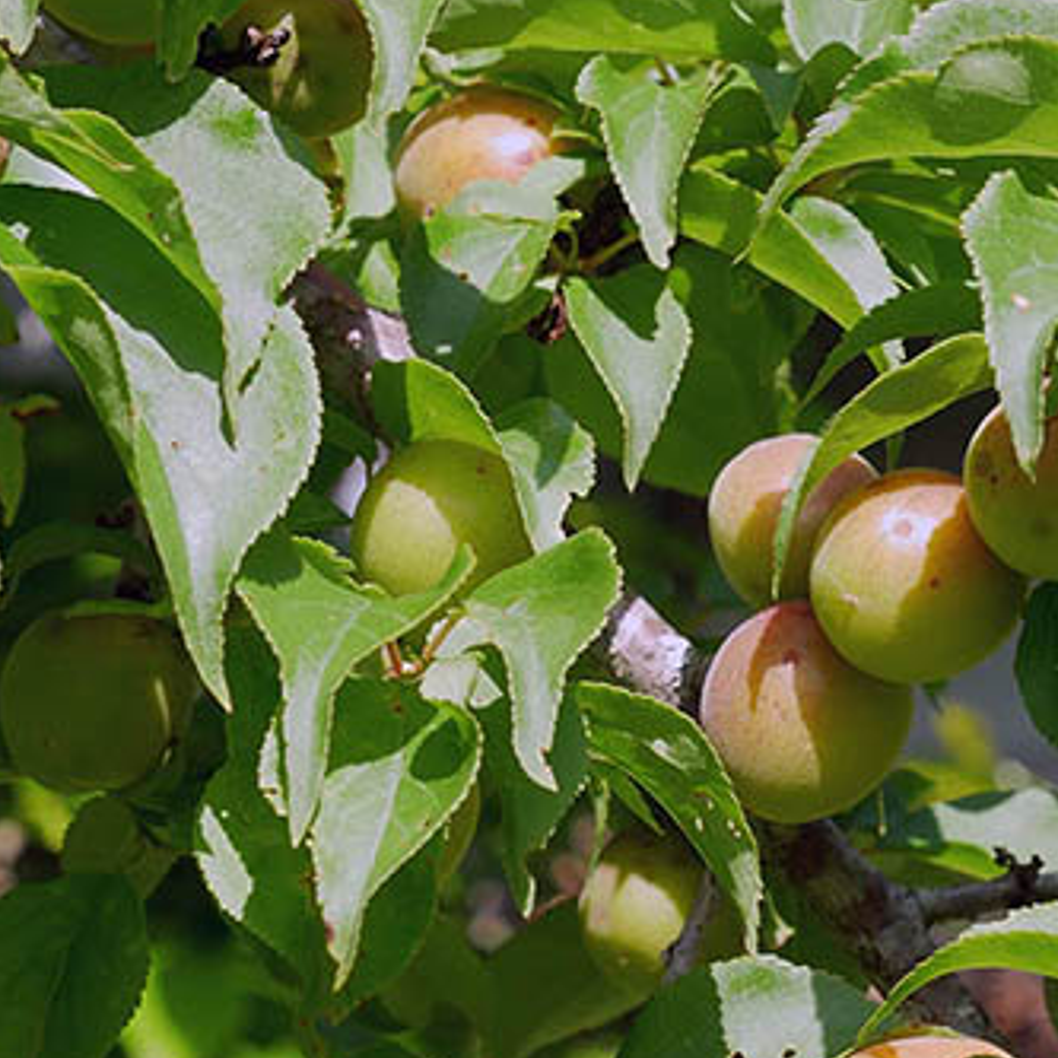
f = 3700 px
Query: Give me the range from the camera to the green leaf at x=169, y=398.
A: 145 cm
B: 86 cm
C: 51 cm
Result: C
